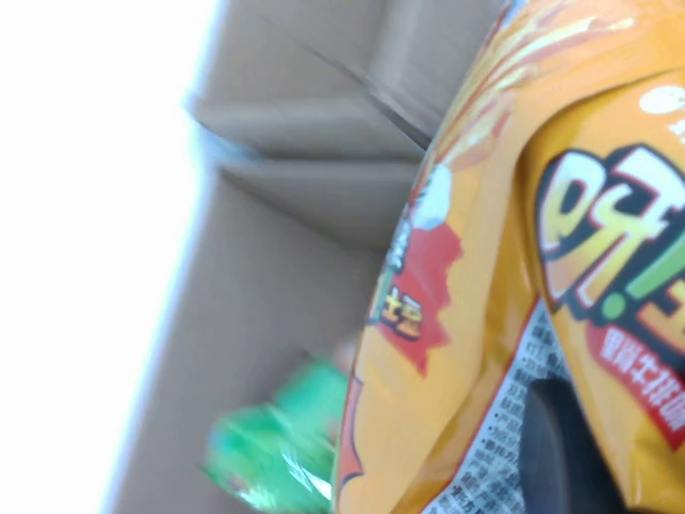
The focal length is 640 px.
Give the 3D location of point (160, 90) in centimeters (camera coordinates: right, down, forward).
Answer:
(-12.0, -11.8, 43.8)

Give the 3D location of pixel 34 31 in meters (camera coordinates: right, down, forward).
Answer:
(-0.177, -0.137, 0.380)

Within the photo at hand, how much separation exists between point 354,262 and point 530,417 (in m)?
0.458

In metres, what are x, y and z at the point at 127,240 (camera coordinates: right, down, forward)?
(-0.140, -0.017, 0.432)

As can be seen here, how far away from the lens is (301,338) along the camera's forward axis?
1.736 ft

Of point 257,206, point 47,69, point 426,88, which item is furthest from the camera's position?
point 257,206

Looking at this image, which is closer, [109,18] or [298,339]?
[109,18]

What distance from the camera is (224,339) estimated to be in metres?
0.482

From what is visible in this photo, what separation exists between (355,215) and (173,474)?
0.223m

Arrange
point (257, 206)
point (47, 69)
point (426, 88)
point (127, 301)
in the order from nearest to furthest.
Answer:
point (426, 88)
point (47, 69)
point (127, 301)
point (257, 206)

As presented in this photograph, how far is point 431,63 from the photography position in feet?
1.045

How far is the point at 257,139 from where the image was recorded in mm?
432

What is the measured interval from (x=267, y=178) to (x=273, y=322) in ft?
0.392

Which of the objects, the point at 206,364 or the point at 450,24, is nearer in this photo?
the point at 450,24

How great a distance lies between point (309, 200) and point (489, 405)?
1.204 feet

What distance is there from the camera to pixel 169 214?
451 mm

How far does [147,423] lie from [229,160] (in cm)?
19.5

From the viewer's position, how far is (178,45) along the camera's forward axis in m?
0.444

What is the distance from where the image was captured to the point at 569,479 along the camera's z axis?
79mm

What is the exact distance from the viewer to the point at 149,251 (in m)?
0.443

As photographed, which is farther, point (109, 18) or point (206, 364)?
point (206, 364)

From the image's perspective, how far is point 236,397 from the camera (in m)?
0.493

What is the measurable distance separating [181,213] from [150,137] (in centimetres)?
5.6
